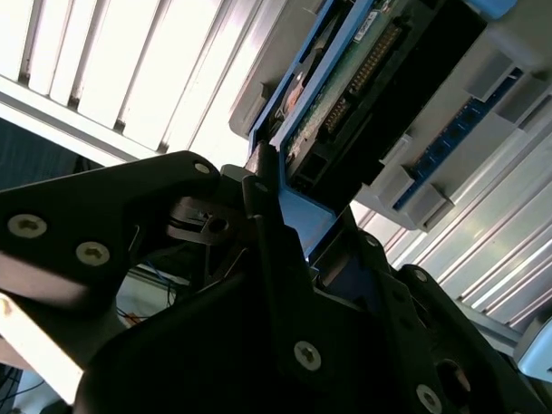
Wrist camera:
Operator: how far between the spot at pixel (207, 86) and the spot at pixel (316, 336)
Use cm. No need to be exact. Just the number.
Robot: 26
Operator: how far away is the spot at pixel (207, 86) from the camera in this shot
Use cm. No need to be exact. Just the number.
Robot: 29
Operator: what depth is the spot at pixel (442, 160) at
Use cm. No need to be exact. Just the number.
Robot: 28
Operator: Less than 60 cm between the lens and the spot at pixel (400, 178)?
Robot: Yes.
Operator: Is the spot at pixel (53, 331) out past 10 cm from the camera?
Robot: No.
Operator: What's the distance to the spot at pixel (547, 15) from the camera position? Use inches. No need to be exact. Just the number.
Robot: 10
